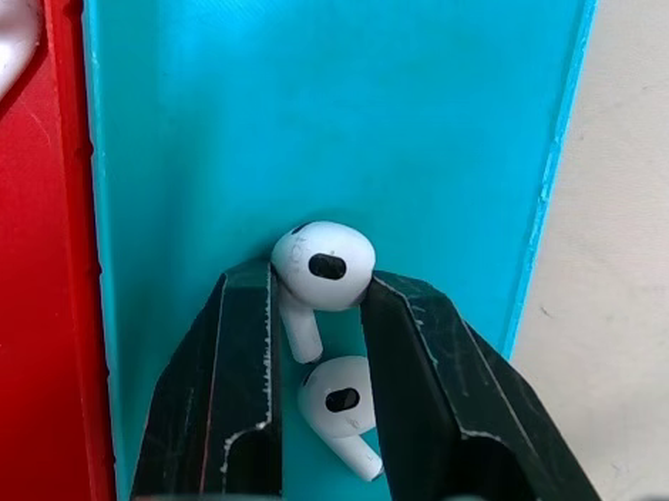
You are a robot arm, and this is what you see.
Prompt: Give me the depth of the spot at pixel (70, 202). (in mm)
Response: 80

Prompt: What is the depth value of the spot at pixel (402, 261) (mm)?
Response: 107

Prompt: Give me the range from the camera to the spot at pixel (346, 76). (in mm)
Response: 94

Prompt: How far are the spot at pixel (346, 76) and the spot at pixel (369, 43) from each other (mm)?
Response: 6

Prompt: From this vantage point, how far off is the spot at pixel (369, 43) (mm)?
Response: 92

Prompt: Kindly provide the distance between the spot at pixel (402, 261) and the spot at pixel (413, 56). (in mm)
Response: 37

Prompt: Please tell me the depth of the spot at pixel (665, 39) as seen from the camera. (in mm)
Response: 103

